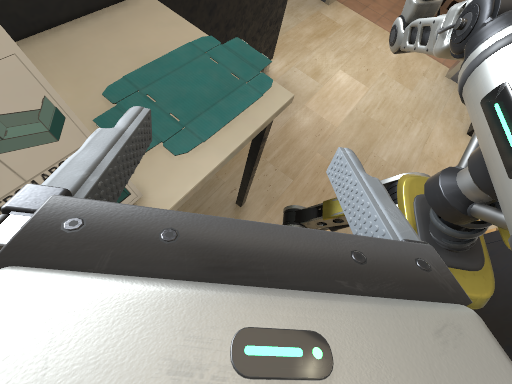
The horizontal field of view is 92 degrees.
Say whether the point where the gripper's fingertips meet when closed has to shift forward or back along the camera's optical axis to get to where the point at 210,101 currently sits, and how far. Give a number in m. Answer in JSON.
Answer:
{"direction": "forward", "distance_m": 0.486}

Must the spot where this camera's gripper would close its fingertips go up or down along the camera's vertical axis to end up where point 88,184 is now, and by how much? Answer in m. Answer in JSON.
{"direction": "down", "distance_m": 0.027}

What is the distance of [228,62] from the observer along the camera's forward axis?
712 mm

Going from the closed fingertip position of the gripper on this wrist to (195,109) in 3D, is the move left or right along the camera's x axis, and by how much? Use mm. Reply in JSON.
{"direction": "left", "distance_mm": 146}

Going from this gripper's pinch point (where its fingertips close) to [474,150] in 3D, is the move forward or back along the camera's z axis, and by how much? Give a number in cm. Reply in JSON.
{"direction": "forward", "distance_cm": 20.3}

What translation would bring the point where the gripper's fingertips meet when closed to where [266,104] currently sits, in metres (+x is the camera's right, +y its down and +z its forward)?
(0.034, -0.209, 0.520)

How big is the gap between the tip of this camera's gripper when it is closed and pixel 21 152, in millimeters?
365

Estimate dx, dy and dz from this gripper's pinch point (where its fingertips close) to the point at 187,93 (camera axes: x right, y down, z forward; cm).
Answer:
(-17.1, -22.4, 48.4)

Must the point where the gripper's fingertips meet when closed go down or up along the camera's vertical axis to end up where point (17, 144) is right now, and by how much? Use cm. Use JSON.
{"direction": "up", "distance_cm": 3.4}

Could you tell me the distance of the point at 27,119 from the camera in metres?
0.33

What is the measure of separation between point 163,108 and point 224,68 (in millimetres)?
223

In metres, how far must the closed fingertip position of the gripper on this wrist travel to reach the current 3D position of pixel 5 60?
0.36

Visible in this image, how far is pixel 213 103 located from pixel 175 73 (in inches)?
5.48

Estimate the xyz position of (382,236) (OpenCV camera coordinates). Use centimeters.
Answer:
(5.3, 1.9, 10.3)

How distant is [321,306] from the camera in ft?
0.17

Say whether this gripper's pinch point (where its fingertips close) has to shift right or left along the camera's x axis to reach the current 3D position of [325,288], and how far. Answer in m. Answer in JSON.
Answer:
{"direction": "right", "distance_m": 0.021}

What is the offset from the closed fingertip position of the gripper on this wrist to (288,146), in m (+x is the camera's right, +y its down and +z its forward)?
(0.222, -0.275, 1.494)

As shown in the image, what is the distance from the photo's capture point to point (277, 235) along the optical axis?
0.07m

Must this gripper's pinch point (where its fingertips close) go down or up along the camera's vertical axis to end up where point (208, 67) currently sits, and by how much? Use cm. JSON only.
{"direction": "up", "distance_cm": 31.9}
